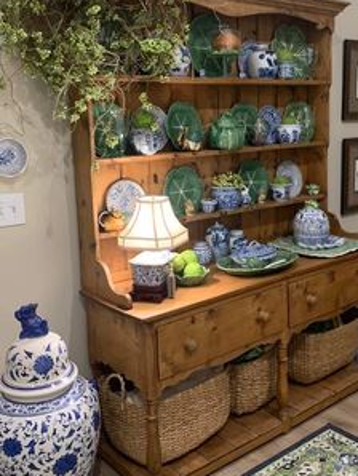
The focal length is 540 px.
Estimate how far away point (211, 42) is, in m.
2.42
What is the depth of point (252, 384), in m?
2.39
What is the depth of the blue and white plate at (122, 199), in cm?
218.8
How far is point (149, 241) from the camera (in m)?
1.98
